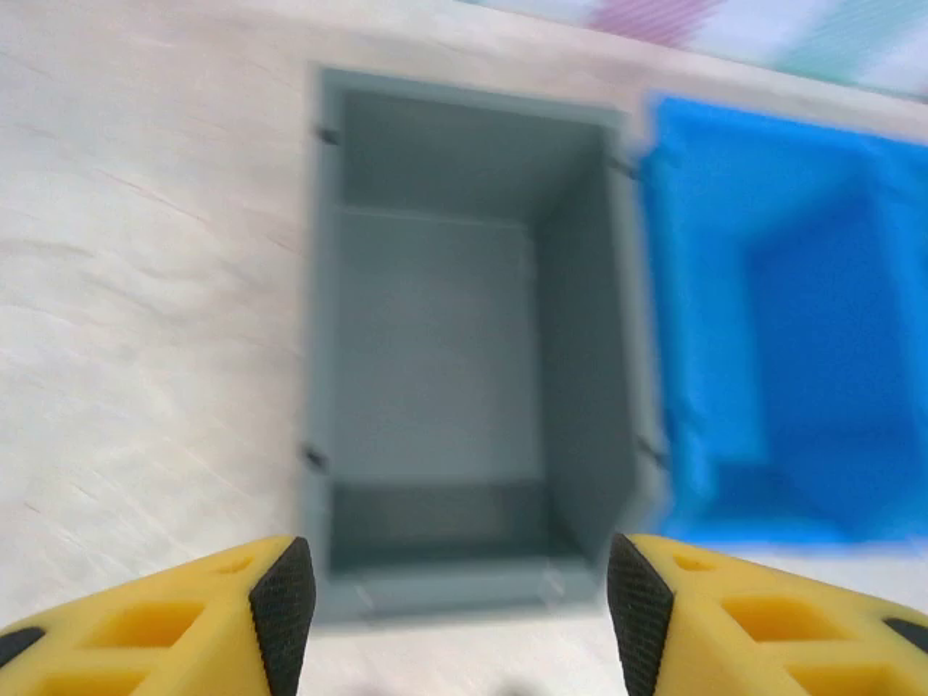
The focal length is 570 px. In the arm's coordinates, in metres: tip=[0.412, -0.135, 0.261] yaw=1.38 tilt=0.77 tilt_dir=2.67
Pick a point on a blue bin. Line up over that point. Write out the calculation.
Blue bin: at (788, 228)
Spot straight below the gripper: (345, 530)
Error right in the picture ≈ 0.277 m
Error up in the picture ≈ 0.189 m
Picture right, in the arm's axes = (cos(yaw), sin(yaw)) = (cos(1.38), sin(1.38)) = (0.190, 0.982)
Picture up, in the arm's axes = (-sin(yaw), cos(yaw)) = (-0.982, 0.190)
Move = error right × picture right + error up × picture up = 0.277 × (0.190, 0.982) + 0.189 × (-0.982, 0.190) = (-0.133, 0.308) m
Goal = tip + move = (0.412, -0.135) + (-0.133, 0.308) = (0.279, 0.173) m
Length of the move = √((-0.133)² + 0.308²) = 0.335 m
Lined up before moving (within 0.02 m)? 0.335 ≥ 0.02, so no
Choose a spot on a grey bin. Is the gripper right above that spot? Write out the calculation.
Grey bin: at (479, 445)
Spot straight below the gripper: (345, 530)
Error right in the picture ≈ 0.077 m
Error up in the picture ≈ 0.048 m
Picture right, in the arm's axes = (cos(yaw), sin(yaw)) = (cos(1.38), sin(1.38)) = (0.190, 0.982)
Picture up, in the arm's axes = (-sin(yaw), cos(yaw)) = (-0.982, 0.190)
Move = error right × picture right + error up × picture up = 0.077 × (0.190, 0.982) + 0.048 × (-0.982, 0.190) = (-0.033, 0.085) m
Goal = tip + move = (0.412, -0.135) + (-0.033, 0.085) = (0.379, -0.050) m
Length of the move = √((-0.033)² + 0.085²) = 0.091 m
Lined up (within 0.02 m)? 0.091 ≥ 0.02, so no
